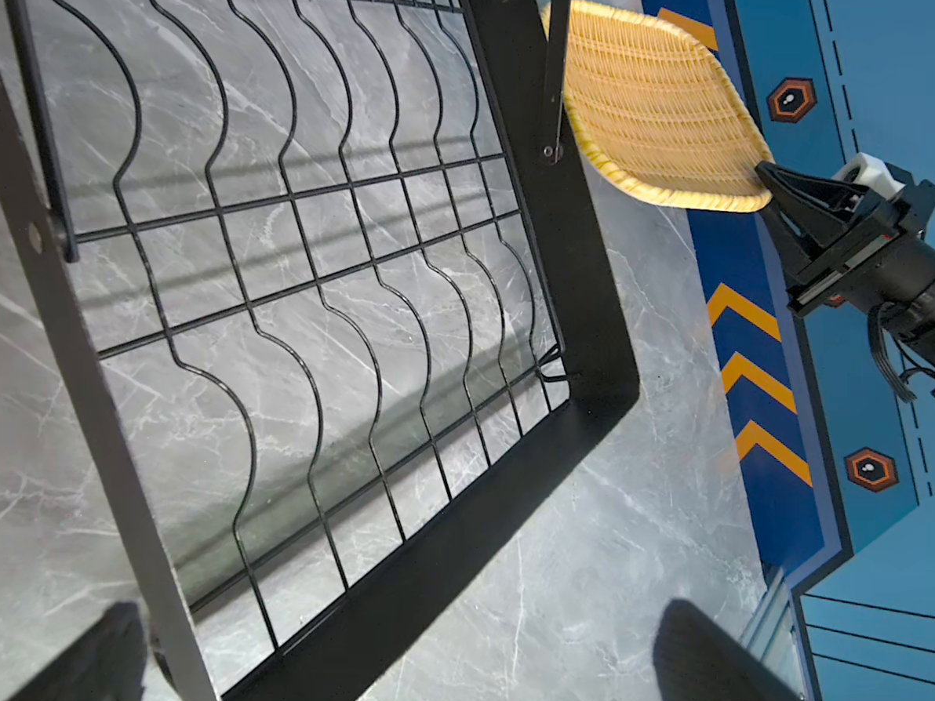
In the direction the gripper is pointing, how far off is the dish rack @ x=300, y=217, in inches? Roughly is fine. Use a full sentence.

For the fingertips to be even with the dish rack @ x=300, y=217, the arm must advance 7 in.

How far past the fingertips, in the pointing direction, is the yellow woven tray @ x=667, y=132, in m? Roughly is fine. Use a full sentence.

The remaining forward travel before the fingers are even with the yellow woven tray @ x=667, y=132 is 0.39 m.

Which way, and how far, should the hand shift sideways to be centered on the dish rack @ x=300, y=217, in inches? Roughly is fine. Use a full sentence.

Measured left/right from the fingertips, the dish rack @ x=300, y=217 sits 2 in left.

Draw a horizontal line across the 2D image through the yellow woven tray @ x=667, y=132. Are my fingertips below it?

Yes.

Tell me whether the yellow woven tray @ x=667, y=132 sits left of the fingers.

No.

